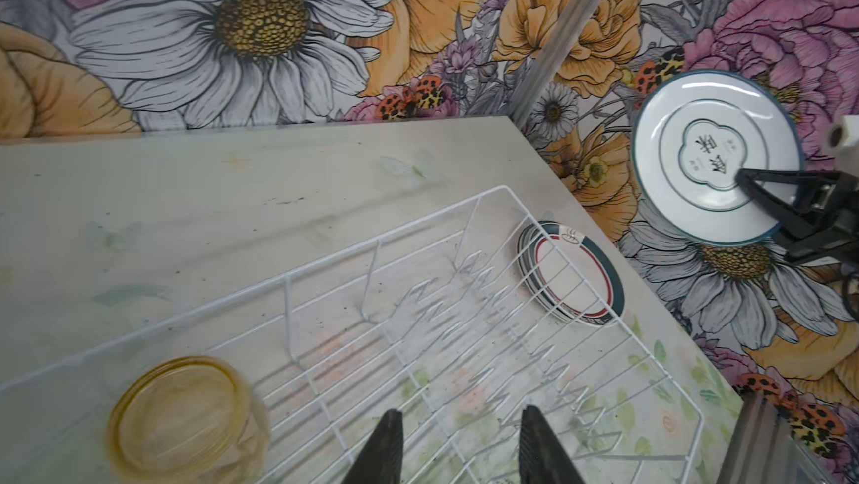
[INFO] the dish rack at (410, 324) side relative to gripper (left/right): left
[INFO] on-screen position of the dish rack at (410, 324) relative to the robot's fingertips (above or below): above
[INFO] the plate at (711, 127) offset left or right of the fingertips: right by 28cm
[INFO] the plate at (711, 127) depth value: 36cm
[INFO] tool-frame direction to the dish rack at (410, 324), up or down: down
